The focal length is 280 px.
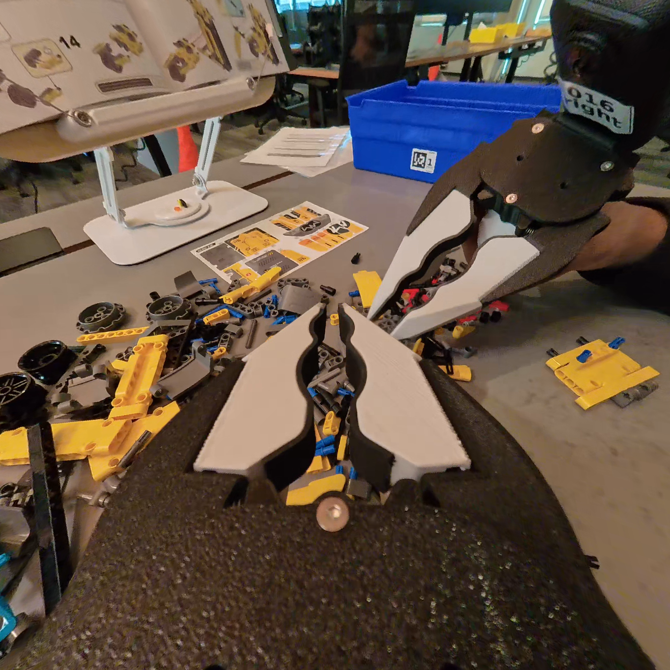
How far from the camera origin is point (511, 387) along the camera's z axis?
20.9 cm

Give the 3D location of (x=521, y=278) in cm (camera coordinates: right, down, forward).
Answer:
(10.6, -3.2, 16.0)

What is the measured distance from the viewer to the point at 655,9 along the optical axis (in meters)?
0.085

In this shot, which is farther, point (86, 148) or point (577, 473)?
point (86, 148)

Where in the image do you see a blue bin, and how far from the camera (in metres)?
(435,127), 0.408 metres

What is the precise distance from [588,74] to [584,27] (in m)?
0.024

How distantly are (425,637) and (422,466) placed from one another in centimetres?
2.9

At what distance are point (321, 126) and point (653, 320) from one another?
2.323 meters

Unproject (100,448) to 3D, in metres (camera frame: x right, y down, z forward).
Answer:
(-0.142, 0.069, 0.170)

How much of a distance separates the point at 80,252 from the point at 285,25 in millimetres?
6666

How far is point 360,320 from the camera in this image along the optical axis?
11.8 cm

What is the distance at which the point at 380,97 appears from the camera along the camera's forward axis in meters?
0.520

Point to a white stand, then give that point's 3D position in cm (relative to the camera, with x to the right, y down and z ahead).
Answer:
(174, 224), at (-22.1, -15.1, 38.6)

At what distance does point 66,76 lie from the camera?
21.7 cm

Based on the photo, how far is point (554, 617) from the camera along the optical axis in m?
0.041

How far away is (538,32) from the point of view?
3.357 meters

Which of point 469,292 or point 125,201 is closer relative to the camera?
point 469,292

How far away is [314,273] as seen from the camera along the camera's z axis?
0.313 metres

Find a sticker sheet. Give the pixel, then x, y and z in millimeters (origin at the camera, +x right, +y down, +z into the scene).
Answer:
[279, 239], at (-72, -124, 364)

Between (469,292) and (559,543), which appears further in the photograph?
(469,292)
